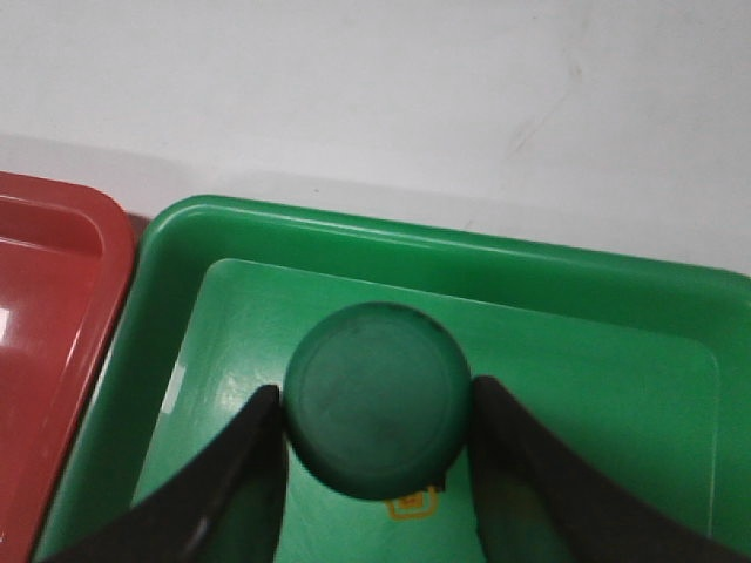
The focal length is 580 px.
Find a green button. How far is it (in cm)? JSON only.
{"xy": [377, 381], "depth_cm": 11.5}
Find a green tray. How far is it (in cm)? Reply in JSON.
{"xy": [624, 351], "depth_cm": 22.6}
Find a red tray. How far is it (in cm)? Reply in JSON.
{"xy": [66, 237], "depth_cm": 26.9}
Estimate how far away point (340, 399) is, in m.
0.114
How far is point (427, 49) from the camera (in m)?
0.282
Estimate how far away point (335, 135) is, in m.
0.275
